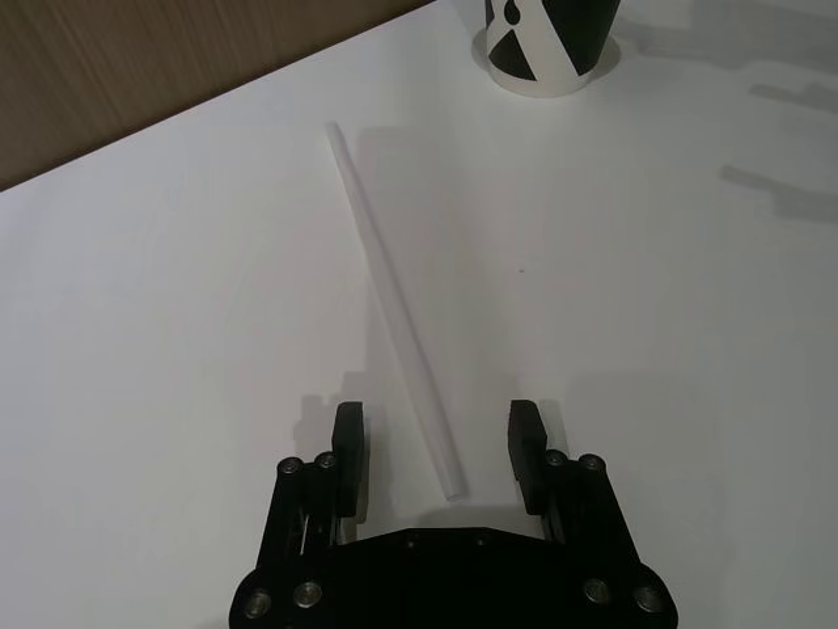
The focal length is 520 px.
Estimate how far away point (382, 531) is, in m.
0.164
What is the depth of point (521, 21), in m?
0.267
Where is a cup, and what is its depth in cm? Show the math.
Location: (545, 45)
Endpoints: (487, 48), (602, 48)
Apparent size = 602 - 487 = 115 px
Actual size: about 6.4 cm
Distance from the camera = focal length * actual size / apparent size = 520 * 6.4 / 115 = 28.9 cm
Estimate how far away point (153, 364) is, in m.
0.205
